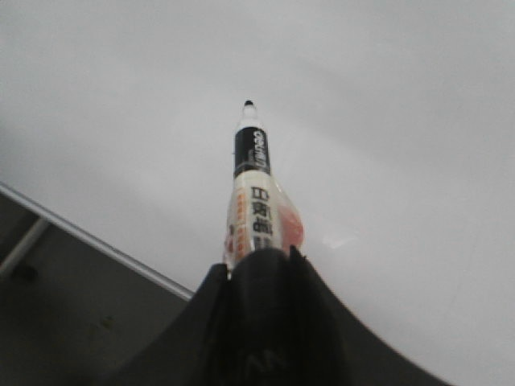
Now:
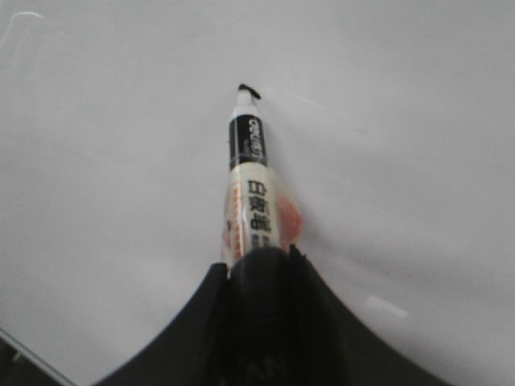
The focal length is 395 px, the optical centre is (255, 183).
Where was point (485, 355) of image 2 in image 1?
[420, 142]
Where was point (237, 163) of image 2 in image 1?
moved
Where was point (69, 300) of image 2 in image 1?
[117, 149]
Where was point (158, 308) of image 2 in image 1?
[196, 145]
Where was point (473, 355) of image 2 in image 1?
[413, 144]
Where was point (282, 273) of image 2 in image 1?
on the gripper
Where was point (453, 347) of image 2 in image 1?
[401, 140]
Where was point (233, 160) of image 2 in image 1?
moved
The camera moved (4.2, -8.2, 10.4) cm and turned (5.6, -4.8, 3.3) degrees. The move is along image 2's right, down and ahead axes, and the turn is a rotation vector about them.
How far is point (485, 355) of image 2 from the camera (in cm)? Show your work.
Same point in image 1: (420, 142)
Lens distortion: small
With the camera's turn undone = (420, 142) rotated by (-5.6, 4.8, -3.3) degrees = (457, 169)
Parallax in y = 169 − 355 = -186 px
Pixels from centre = 169 − 183 = -14 px
Depth = (focal length × move down − pixels from centre × move ahead) / parallax = (395 × (-8.2) − (-14) × 10.4) / (-186) = (-3239 − (-145.6)) / (-186) = -3093.4 / (-186) = 16.6 cm
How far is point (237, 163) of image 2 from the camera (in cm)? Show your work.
Same point in image 1: it moved, so can't triangulate
Depth ≈ 14.5 cm
